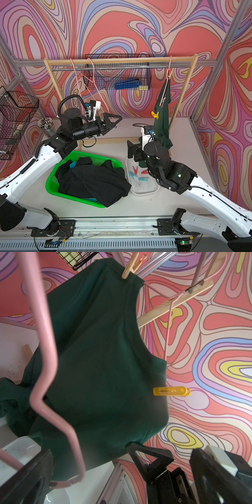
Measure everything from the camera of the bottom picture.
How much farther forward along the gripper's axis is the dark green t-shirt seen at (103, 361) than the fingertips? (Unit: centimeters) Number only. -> 22.4
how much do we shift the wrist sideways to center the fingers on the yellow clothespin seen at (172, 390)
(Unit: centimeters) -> 8.1 right
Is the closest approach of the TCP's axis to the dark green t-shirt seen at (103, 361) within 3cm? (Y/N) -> N
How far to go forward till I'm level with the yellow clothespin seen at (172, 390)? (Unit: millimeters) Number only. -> 123
